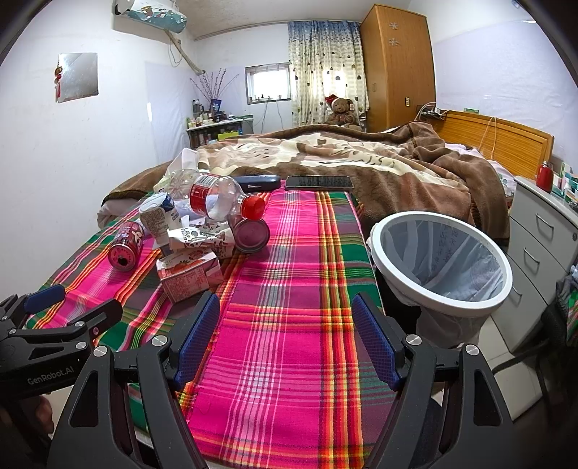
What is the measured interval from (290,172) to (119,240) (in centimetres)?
55.2

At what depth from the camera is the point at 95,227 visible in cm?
113.6

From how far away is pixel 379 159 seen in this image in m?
0.816

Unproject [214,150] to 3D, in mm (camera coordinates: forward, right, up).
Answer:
(1346, -455, 592)

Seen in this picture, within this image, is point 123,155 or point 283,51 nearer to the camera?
point 123,155

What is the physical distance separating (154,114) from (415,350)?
237.3 cm

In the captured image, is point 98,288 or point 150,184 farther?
point 150,184

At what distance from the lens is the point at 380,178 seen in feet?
2.230

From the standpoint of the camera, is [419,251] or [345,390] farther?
[419,251]

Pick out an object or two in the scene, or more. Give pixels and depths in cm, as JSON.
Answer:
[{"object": "carton", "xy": [190, 271], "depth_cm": 22.5}, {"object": "phone", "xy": [318, 183], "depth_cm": 50.0}, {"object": "white-rimmed bin", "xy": [443, 258], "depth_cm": 35.9}, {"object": "dark case", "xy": [260, 183], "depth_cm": 50.1}]

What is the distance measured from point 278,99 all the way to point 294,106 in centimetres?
25.3

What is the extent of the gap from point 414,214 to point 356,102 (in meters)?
2.499

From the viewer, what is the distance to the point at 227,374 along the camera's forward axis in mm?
156

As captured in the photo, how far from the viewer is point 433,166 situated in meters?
0.798

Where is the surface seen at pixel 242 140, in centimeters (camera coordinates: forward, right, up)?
(164.2, -31.9, 79.5)

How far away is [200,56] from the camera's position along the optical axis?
80.16 inches

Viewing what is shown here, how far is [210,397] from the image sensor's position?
0.136 m

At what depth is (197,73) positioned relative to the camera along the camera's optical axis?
2.141m
